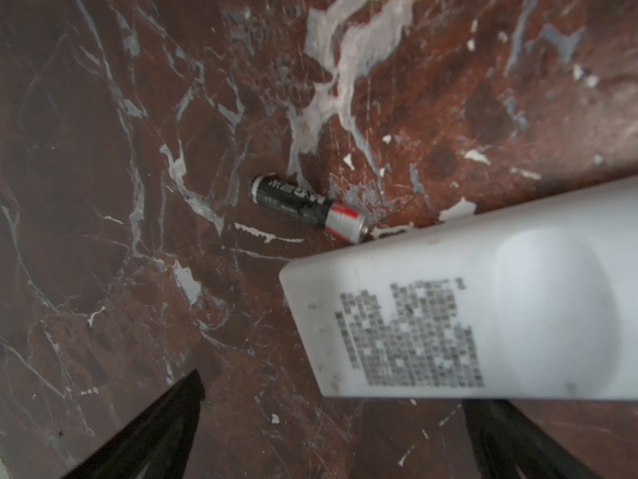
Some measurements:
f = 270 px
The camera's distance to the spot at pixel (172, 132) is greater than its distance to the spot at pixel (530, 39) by two inches.
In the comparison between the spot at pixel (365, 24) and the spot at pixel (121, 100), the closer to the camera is the spot at pixel (365, 24).
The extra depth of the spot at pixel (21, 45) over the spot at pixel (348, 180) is two inches.
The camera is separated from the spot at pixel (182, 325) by six inches.
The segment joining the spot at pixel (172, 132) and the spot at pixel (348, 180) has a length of three inches.
